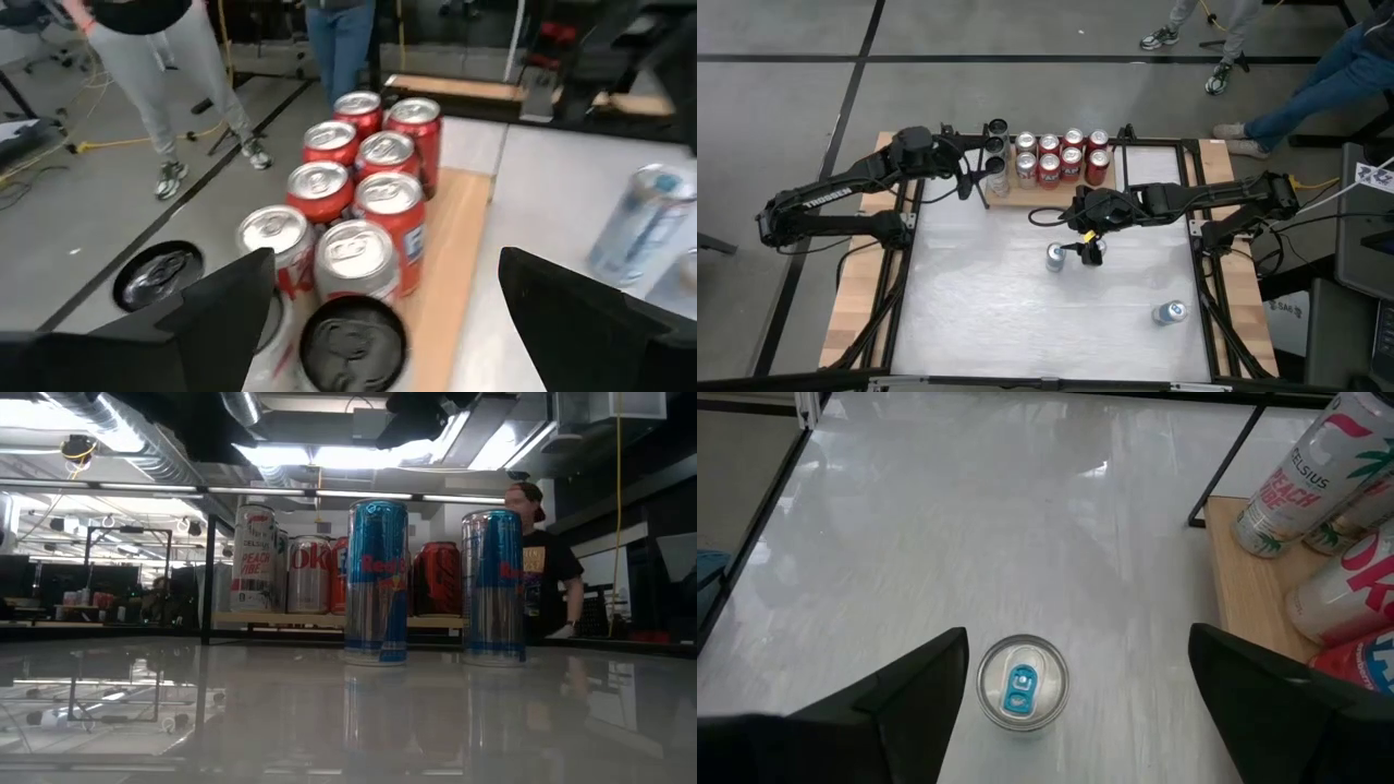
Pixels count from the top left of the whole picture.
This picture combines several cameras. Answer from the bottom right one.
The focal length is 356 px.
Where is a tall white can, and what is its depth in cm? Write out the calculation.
Pixel: (1302, 481)
Edges: (1289, 452), (1350, 503)
Size in the image = sqrt((1350 - 1289)^2 + (503 - 452)^2) = 80 px
Physical size: about 5.7 cm
Depth = focal length * physical size / size in the image = 356 * 5.7 / 80 = 25.4 cm
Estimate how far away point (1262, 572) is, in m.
0.334
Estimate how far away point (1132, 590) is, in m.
0.374
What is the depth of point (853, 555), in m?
0.382
